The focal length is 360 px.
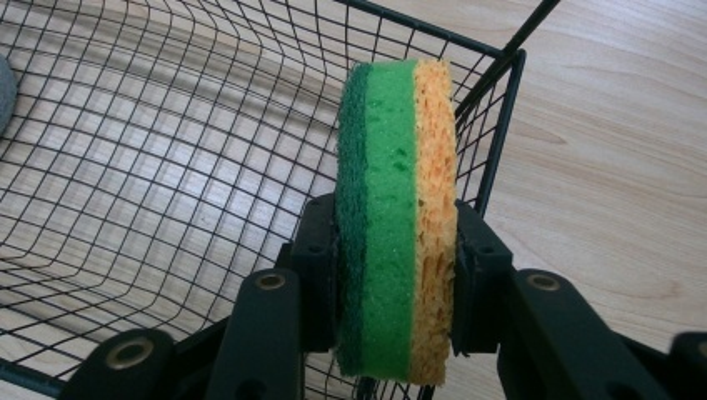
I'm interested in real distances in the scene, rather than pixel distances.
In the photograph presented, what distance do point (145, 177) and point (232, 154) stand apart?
0.045 meters

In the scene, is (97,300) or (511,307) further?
(97,300)

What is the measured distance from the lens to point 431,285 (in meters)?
0.078

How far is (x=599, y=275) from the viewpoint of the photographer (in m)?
0.185

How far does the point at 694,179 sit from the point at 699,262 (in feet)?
0.150

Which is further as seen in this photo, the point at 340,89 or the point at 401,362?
the point at 340,89

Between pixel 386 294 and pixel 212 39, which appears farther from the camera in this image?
pixel 212 39

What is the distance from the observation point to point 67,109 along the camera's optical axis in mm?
192

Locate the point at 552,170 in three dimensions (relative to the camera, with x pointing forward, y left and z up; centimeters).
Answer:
(19.6, -10.9, 1.6)

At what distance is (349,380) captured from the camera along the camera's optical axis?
6.71 inches

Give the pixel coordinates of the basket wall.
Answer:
(491, 132)

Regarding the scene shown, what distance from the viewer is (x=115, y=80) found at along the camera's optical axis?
0.643ft

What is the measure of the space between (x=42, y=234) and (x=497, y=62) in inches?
8.70

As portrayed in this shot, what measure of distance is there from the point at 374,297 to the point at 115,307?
15.5 centimetres

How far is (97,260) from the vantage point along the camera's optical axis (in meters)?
0.177

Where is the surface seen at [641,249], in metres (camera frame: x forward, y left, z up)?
(0.189, -0.152, -0.026)

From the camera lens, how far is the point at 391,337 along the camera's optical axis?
0.079m

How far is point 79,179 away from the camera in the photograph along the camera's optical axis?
0.184m
